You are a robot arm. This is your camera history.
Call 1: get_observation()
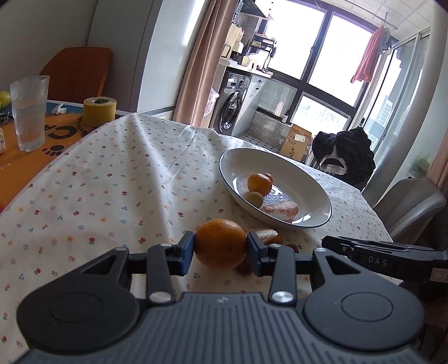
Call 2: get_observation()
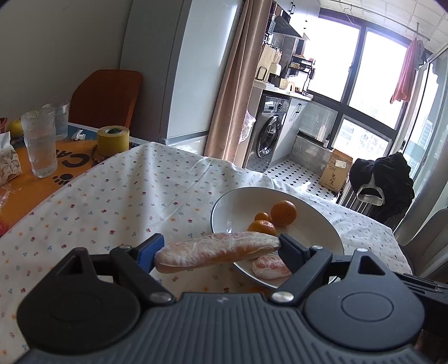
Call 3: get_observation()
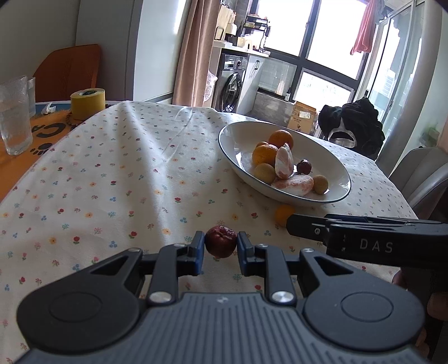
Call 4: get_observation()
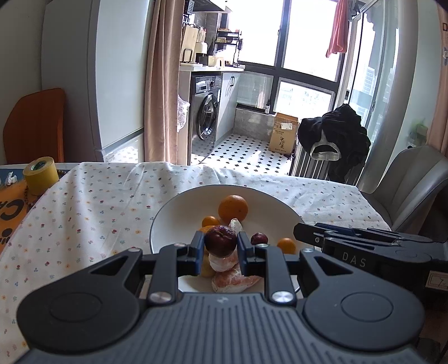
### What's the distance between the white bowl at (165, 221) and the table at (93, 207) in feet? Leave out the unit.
0.5

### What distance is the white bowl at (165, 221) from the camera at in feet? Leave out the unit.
0.9

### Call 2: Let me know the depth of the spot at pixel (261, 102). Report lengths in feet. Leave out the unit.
5.0

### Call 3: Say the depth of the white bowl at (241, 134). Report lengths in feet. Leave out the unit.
1.1

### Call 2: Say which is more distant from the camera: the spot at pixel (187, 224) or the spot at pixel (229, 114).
spot at pixel (229, 114)

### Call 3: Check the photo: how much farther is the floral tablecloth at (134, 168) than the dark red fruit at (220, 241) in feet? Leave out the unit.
0.4

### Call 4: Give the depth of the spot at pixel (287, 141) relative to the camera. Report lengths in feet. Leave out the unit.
7.6

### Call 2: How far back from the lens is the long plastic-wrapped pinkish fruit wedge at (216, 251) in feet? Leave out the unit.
0.4

